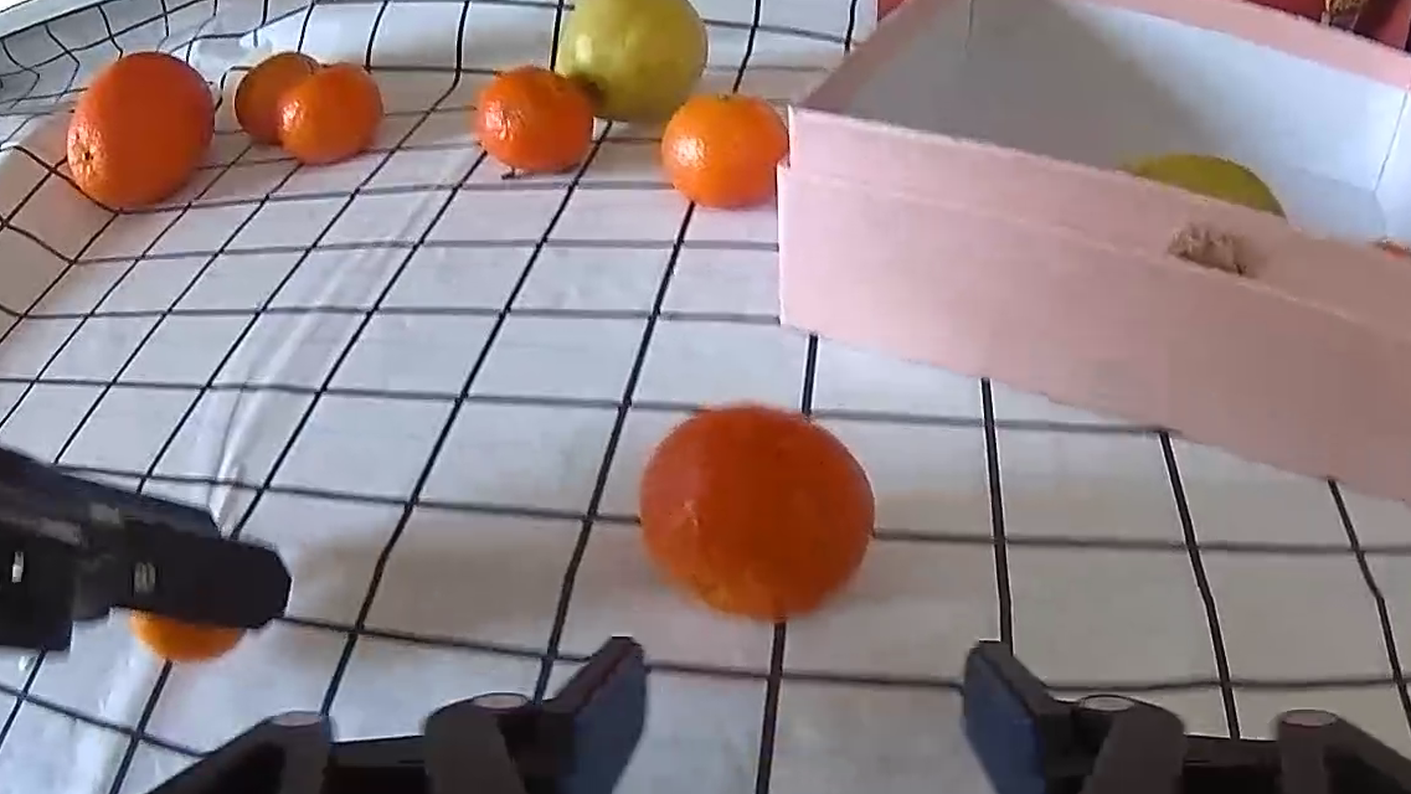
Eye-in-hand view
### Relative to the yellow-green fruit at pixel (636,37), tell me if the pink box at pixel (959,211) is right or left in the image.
Right.

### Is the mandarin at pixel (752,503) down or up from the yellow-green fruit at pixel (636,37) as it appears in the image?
Down.

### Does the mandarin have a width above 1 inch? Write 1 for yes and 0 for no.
1

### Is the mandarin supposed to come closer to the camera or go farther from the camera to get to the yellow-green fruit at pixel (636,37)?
Farther.

